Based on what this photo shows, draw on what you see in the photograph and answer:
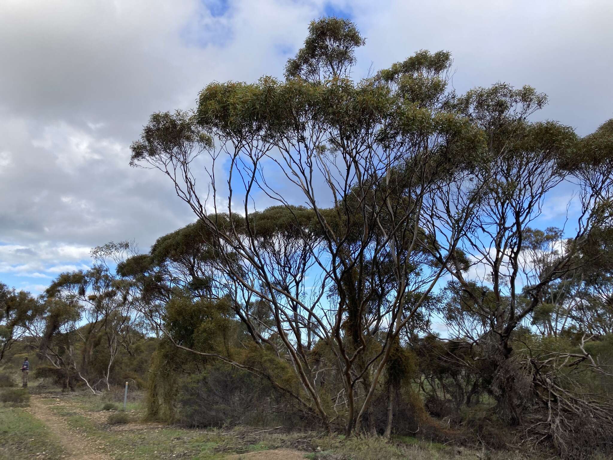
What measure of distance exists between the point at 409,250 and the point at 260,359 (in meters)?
6.17

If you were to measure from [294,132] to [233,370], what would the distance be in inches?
290

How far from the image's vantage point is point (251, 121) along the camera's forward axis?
9492mm

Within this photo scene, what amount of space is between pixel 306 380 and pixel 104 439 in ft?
17.9

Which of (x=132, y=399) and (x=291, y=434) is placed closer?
(x=291, y=434)

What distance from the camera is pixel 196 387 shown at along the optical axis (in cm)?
1301

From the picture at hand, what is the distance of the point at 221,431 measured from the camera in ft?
37.1

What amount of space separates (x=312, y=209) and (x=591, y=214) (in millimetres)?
9303

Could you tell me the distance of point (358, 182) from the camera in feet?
34.7

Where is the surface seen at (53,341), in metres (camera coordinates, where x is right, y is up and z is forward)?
(-16.34, -7.20, 27.59)

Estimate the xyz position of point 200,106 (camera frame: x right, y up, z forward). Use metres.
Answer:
(-2.60, 3.01, 10.44)

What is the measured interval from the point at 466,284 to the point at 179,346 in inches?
375

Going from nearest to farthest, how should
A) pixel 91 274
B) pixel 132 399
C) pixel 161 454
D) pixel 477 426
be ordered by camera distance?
pixel 161 454
pixel 477 426
pixel 132 399
pixel 91 274

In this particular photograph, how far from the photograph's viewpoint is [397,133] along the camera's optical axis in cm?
932

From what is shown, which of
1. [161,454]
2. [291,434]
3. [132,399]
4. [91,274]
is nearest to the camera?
[161,454]

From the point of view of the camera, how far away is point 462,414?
1439 centimetres

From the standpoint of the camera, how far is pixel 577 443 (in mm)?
10367

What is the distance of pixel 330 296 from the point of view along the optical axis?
59.3ft

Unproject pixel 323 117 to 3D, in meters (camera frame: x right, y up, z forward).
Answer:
(0.36, 2.42, 9.17)

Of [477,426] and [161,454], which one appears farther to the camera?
[477,426]

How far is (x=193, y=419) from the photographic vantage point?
42.3 ft

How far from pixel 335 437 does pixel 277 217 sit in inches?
384
